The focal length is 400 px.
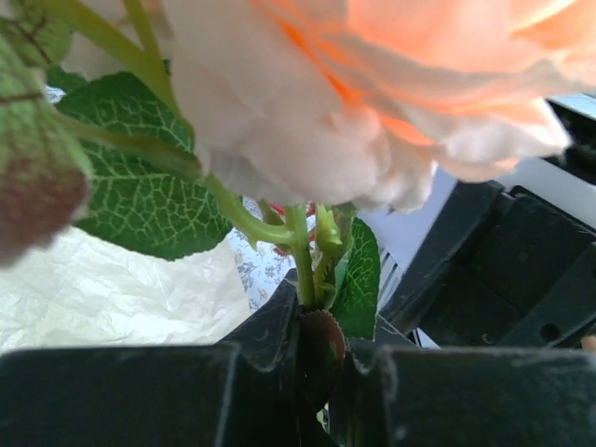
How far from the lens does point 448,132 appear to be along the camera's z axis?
0.068 m

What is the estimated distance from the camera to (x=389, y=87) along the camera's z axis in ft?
0.210

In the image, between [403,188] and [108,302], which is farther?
[108,302]

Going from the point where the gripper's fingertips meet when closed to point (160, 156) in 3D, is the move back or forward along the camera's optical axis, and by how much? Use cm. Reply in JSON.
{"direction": "back", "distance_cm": 6.5}

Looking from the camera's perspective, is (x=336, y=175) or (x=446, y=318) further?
(x=446, y=318)

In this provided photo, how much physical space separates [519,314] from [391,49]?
0.593ft

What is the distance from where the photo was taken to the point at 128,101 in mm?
82

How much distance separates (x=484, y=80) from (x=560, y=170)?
0.508 feet

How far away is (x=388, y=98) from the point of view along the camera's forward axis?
66mm

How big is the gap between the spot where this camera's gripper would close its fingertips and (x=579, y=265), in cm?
11.3

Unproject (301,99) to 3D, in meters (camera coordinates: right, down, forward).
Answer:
(0.001, -0.020, 0.065)

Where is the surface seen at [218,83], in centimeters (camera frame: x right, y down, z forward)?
(-1.3, -2.2, 6.5)

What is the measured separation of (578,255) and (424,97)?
0.158 metres

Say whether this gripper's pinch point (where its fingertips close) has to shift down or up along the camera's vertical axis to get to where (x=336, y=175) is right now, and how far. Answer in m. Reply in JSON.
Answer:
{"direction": "up", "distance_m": 0.028}

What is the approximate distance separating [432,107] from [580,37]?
0.026 metres

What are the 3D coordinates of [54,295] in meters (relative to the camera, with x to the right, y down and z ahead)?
(-0.237, 0.071, 0.406)

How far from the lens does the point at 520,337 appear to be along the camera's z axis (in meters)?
0.169

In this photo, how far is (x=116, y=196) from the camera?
0.090 meters

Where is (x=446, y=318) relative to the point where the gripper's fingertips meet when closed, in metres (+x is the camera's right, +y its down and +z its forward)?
(0.076, 0.034, 0.072)

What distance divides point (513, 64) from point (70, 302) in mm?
449

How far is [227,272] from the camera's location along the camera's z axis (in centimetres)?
56.1

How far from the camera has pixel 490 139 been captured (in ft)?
0.225

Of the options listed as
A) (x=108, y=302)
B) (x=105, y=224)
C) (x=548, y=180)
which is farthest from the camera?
(x=108, y=302)

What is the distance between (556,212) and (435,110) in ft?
0.494

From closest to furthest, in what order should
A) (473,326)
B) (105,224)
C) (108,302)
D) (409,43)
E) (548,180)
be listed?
(409,43) → (105,224) → (548,180) → (473,326) → (108,302)

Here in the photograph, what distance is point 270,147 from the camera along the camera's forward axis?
0.068 meters

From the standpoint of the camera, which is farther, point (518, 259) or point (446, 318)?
point (446, 318)
